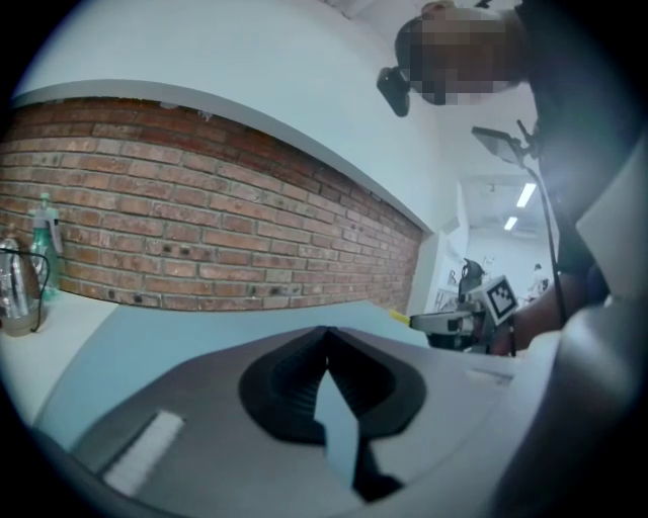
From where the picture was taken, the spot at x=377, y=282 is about 104.8 centimeters away.
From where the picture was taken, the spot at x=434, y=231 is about 137.7 centimeters away.
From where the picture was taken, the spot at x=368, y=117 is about 58.1 centimeters away.
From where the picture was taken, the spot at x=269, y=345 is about 6.7 centimeters away.
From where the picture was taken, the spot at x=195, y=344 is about 29.0 centimeters away.
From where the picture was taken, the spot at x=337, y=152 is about 51.2 centimeters away.
